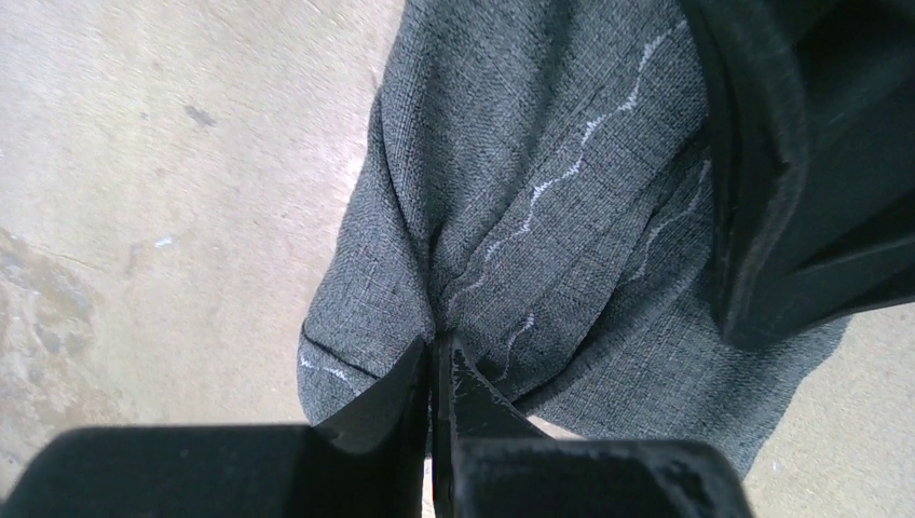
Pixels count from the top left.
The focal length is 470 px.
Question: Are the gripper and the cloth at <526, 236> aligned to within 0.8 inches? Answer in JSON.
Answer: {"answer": false}

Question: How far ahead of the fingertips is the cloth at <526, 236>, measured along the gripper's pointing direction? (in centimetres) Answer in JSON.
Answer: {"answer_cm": 1.8}

